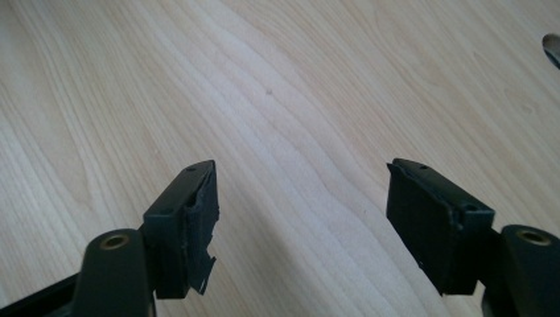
### From where this photo was taken, how far away is the point at <252, 159>?
161 mm

### From this vantage point, how far off is the point at <439, 247>?
72 mm

### What's farther from the viewpoint: the point at <110, 250> or the point at <15, 94>?
The point at <15, 94>

